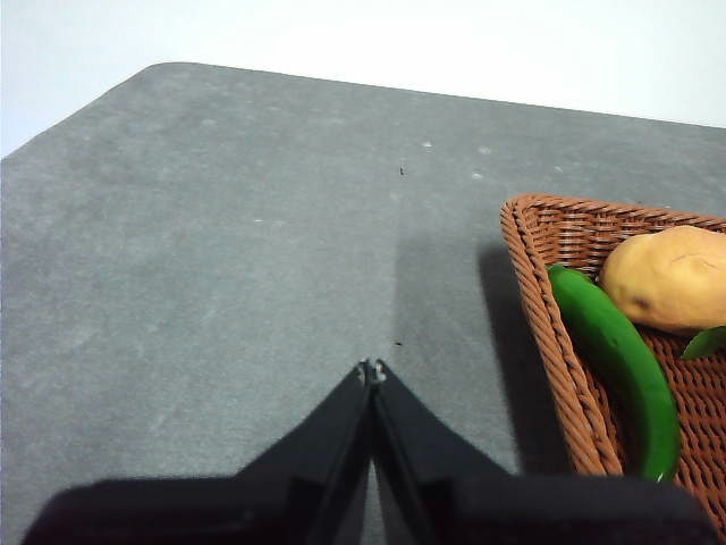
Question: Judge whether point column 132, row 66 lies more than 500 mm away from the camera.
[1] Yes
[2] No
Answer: [1]

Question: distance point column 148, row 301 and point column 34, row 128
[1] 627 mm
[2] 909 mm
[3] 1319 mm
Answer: [1]

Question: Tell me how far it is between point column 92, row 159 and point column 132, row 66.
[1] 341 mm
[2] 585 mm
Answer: [1]

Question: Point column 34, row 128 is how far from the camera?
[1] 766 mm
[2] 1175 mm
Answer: [1]

